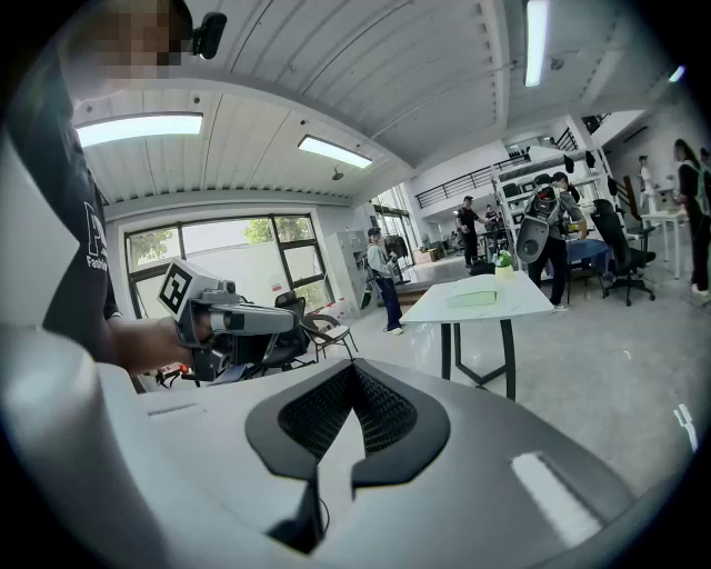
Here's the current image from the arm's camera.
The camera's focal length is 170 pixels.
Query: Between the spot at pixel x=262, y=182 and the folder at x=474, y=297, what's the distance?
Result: I'd say 3.29 m.
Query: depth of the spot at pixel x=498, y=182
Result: It's 1.88 m away.
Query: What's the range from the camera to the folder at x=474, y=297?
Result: Roughly 0.73 m from the viewpoint.
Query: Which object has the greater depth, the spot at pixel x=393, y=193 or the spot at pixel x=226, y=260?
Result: The more distant is the spot at pixel x=393, y=193.
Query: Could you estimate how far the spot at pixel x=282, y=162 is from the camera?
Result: It's 2.14 m away.
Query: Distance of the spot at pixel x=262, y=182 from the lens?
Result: Close to 2.45 m.
